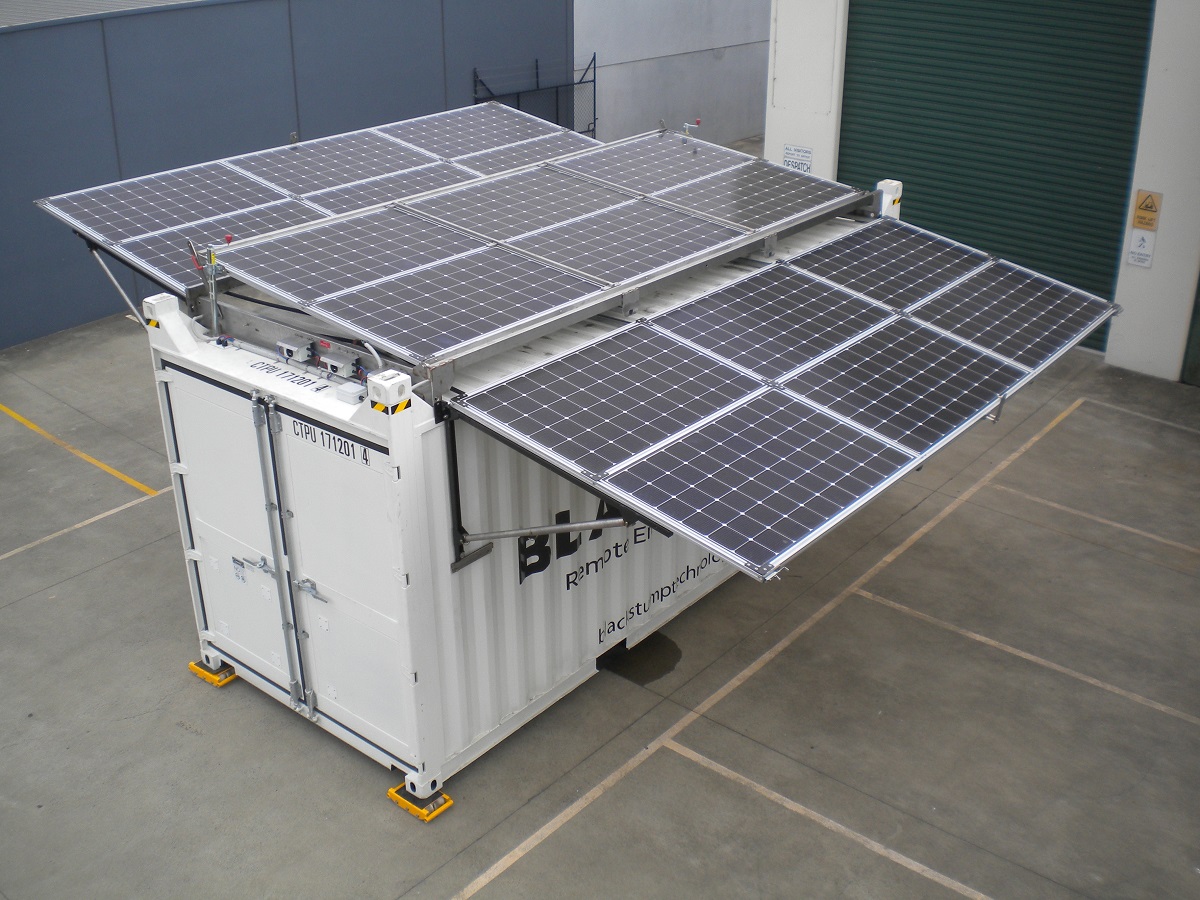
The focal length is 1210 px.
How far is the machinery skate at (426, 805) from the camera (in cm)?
793.9
